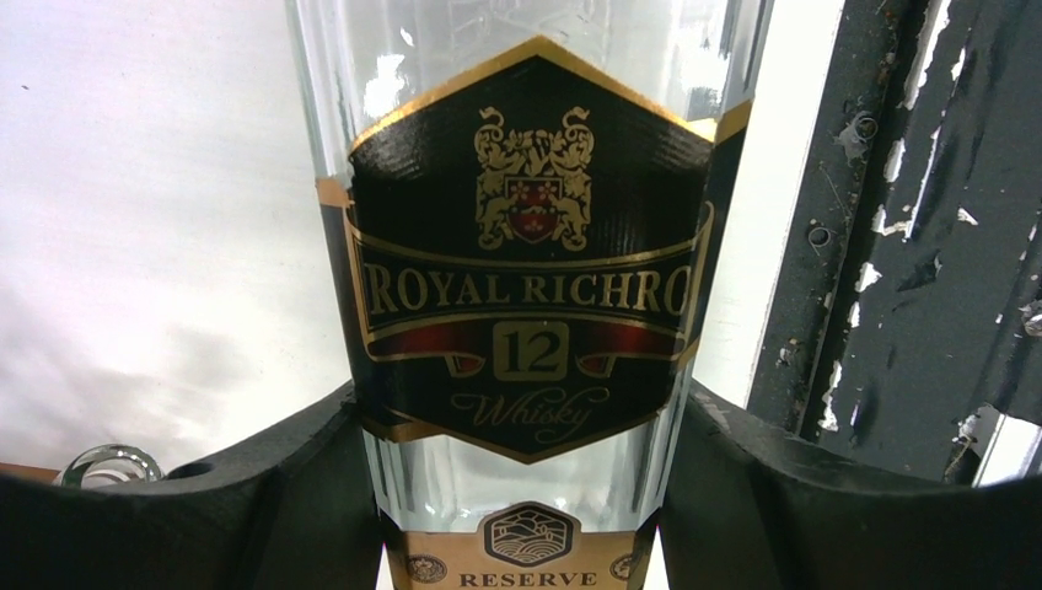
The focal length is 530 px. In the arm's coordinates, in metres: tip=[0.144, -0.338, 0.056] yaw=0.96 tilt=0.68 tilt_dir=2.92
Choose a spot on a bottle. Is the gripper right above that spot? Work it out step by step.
Bottle: at (519, 117)
Spot straight below the gripper: (522, 363)
Gap right in the image ≈ 0.021 m
Gap up in the image ≈ 0.061 m
Image right, in the arm's axes = (cos(yaw), sin(yaw)) = (cos(0.96), sin(0.96)) = (0.574, 0.819)
Image up, in the arm's axes = (-sin(yaw), cos(yaw)) = (-0.819, 0.574)
Move = gap right × image right + gap up × image up = 0.021 × (0.574, 0.819) + 0.061 × (-0.819, 0.574) = (-0.038, 0.052) m
Target = tip + move = (0.144, -0.338) + (-0.038, 0.052) = (0.106, -0.286) m
Length of the move = √((-0.038)² + 0.052²) = 0.064 m
Lined up (within 0.02 m)? 0.064 ≥ 0.02, so no
